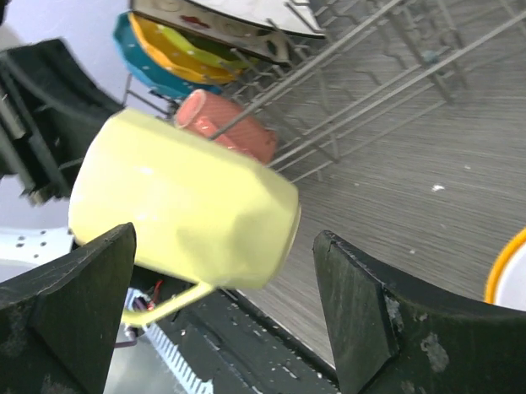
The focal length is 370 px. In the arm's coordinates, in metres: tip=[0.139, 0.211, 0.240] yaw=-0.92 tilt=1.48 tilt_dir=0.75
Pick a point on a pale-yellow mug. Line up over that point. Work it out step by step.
Pale-yellow mug: at (208, 205)
Where the gripper would land: (441, 325)
Offset right in the picture ≈ -0.017 m
Offset up in the picture ≈ 0.024 m
Picture right, in the arm's axes = (cos(yaw), sin(yaw)) = (cos(-0.92), sin(-0.92)) = (0.606, -0.796)
Picture up, in the arm's axes = (-sin(yaw), cos(yaw)) = (0.796, 0.606)
Move = offset right × picture right + offset up × picture up = -0.017 × (0.606, -0.796) + 0.024 × (0.796, 0.606) = (0.009, 0.028) m
Goal = tip + move = (0.139, 0.211) + (0.009, 0.028) = (0.148, 0.239) m
Distance to move = √(0.009² + 0.028²) = 0.029 m
Lined up before the move (within 0.02 m)? 0.029 ≥ 0.02, so no
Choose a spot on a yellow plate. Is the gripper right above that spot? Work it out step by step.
Yellow plate: at (176, 62)
Where the gripper would land: (441, 325)
Offset right in the picture ≈ -0.188 m
Offset up in the picture ≈ 0.352 m
Picture right, in the arm's axes = (cos(yaw), sin(yaw)) = (cos(-0.92), sin(-0.92)) = (0.606, -0.796)
Picture up, in the arm's axes = (-sin(yaw), cos(yaw)) = (0.796, 0.606)
Move = offset right × picture right + offset up × picture up = -0.188 × (0.606, -0.796) + 0.352 × (0.796, 0.606) = (0.166, 0.363) m
Goal = tip + move = (0.139, 0.211) + (0.166, 0.363) = (0.305, 0.574) m
Distance to move = √(0.166² + 0.363²) = 0.399 m
Lined up (within 0.02 m)? 0.399 ≥ 0.02, so no
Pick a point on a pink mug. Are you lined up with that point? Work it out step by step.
Pink mug: at (206, 110)
Where the gripper would land: (441, 325)
Offset right in the picture ≈ -0.124 m
Offset up in the picture ≈ 0.218 m
Picture right, in the arm's axes = (cos(yaw), sin(yaw)) = (cos(-0.92), sin(-0.92)) = (0.606, -0.796)
Picture up, in the arm's axes = (-sin(yaw), cos(yaw)) = (0.796, 0.606)
Move = offset right × picture right + offset up × picture up = -0.124 × (0.606, -0.796) + 0.218 × (0.796, 0.606) = (0.098, 0.231) m
Goal = tip + move = (0.139, 0.211) + (0.098, 0.231) = (0.237, 0.442) m
Distance to move = √(0.098² + 0.231²) = 0.251 m
Lined up (within 0.02 m)? 0.251 ≥ 0.02, so no
